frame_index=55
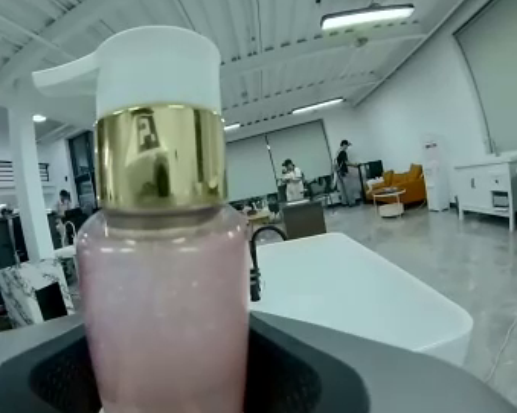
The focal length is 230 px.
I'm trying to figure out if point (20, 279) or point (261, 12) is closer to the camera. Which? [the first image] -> point (20, 279)
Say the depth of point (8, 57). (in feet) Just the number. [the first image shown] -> 3.7
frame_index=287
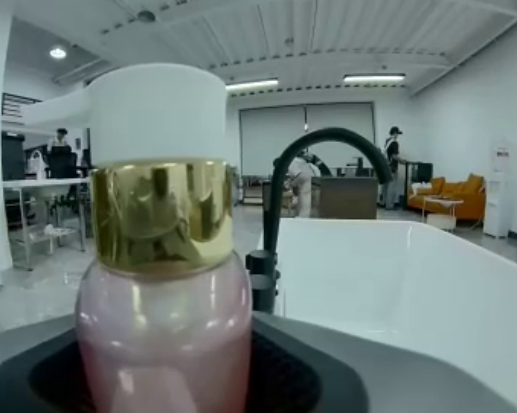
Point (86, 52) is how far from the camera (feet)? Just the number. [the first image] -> 5.7
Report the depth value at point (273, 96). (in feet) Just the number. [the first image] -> 17.1
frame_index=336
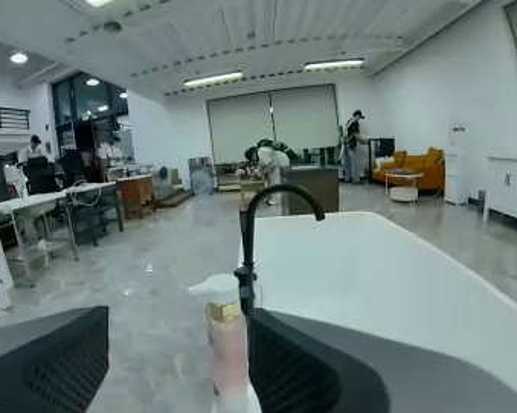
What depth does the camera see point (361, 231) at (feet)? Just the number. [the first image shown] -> 13.3
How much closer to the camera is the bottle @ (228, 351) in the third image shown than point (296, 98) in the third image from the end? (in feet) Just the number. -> 16.7
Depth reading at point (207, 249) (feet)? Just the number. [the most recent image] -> 8.0
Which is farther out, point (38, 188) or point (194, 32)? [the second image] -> point (194, 32)
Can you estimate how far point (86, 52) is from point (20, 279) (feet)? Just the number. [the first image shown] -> 8.0
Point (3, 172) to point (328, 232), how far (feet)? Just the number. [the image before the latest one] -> 9.2
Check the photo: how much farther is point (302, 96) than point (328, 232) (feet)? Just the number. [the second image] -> 14.1
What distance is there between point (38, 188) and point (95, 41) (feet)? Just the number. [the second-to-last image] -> 7.8
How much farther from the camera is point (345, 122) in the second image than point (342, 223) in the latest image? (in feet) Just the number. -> 14.1
